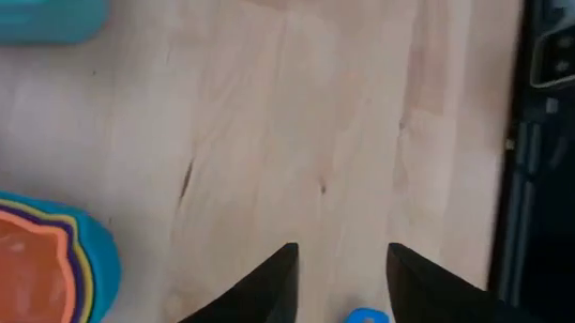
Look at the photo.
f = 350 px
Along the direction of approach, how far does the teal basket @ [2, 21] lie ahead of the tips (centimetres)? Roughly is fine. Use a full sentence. In the pointing direction, the distance still to close between the jaws and the teal basket @ [2, 21] is 8 centimetres.
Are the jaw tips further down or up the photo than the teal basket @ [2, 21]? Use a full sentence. In the photo, the jaw tips appear further down.
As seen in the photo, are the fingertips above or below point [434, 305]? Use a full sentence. The fingertips appear above point [434, 305] in the photo.
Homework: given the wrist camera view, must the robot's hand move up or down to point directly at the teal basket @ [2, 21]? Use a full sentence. In this camera frame, the fingers aim at the teal basket @ [2, 21] once they move up.
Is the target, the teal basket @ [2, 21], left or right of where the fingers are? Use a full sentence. The teal basket @ [2, 21] lies to the gripper's left.
